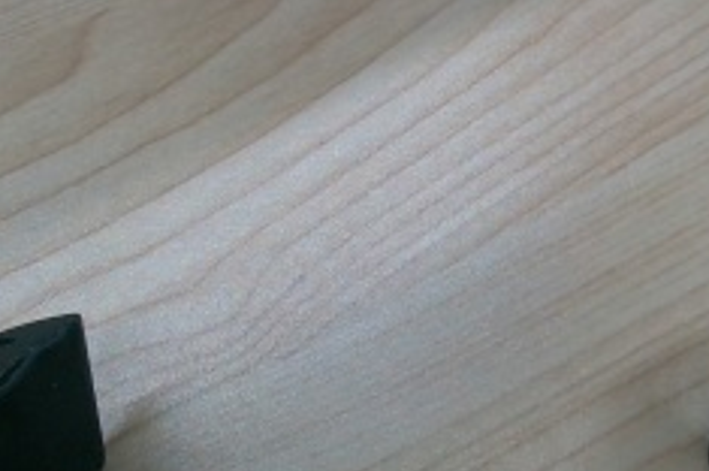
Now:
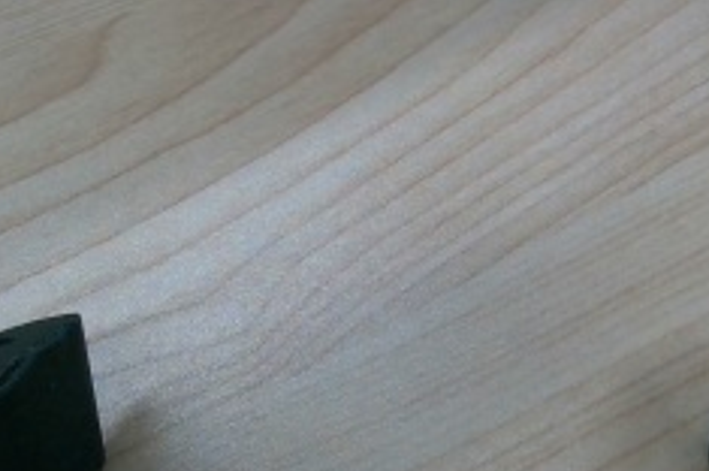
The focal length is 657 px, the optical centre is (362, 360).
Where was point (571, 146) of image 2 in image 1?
[551, 131]
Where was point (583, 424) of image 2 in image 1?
[567, 403]
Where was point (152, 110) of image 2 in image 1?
[135, 103]
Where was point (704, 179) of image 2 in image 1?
[683, 162]
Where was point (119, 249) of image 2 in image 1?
[104, 241]
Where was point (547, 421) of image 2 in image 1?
[532, 401]
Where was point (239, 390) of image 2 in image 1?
[227, 378]
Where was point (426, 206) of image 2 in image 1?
[409, 193]
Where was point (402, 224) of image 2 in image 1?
[386, 211]
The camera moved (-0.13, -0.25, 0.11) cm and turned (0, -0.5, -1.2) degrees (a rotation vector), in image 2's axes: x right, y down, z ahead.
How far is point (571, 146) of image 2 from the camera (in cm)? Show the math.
In image 1: (551, 131)
Lens distortion: small
Without the rotation = (551, 131) rotated by (0, 0.5, 1.2) degrees = (562, 134)
Parallax in y = 134 - 146 = -12 px
Pixels from centre = 134 - 360 = -226 px
Depth = (focal length · move down - pixels from centre · move ahead) / parallax = (657 · (-0.25) - (-226) · 0.11) / (-12) = (-164.25 - (-24.86)) / (-12) = -139.39 / (-12) = 11.6 cm
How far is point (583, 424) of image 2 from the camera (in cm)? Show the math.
In image 1: (567, 403)
Lens distortion: small
Without the rotation = (567, 403) rotated by (0, 0.5, 1.2) degrees = (572, 407)
Parallax in y = 407 - 424 = -17 px
Pixels from centre = 407 - 360 = 47 px
Depth = (focal length · move down - pixels from centre · move ahead) / parallax = (657 · (-0.25) - 47 · 0.11) / (-17) = (-164.25 - 5.17) / (-17) = -169.42 / (-17) = 10.0 cm
